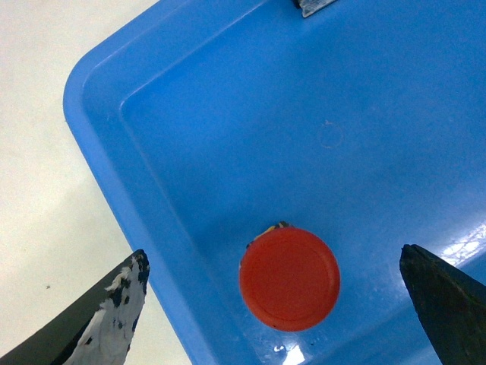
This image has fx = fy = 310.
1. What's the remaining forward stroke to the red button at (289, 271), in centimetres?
0.9cm
